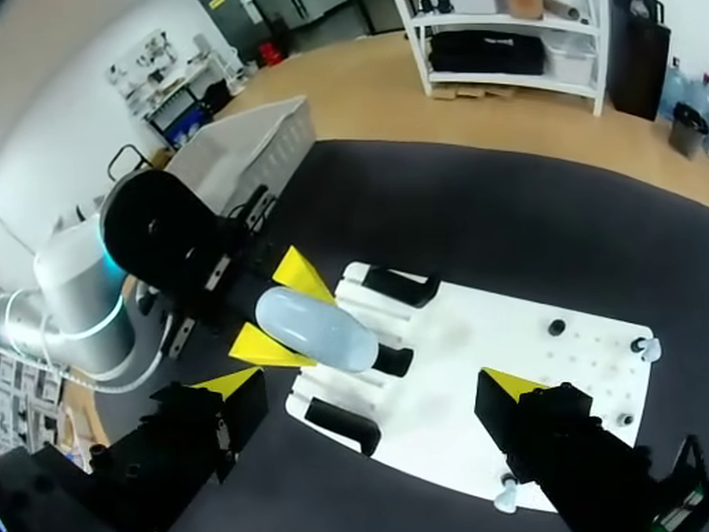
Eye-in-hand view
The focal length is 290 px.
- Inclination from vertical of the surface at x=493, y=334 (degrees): 89
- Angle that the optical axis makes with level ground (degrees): 53
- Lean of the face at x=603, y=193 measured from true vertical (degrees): 90
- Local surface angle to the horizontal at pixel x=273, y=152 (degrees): 81
